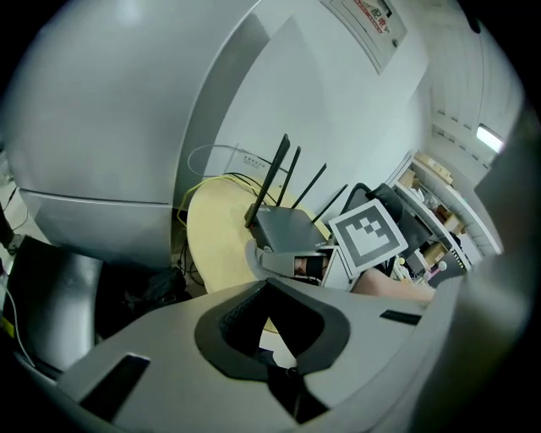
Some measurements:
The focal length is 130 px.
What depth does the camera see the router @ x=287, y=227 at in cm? roughly 33.7 cm
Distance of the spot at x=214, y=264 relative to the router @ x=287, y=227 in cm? roughly 20.3 cm
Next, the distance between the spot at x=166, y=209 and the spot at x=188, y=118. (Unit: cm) roughly 21.8 cm
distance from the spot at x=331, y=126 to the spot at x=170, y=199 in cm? roughly 76.8 cm
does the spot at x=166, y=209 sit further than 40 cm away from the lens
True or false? false
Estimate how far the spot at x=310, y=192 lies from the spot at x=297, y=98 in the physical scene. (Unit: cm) roughly 57.2 cm
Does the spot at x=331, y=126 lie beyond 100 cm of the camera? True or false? false
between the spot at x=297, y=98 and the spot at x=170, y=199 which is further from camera the spot at x=297, y=98
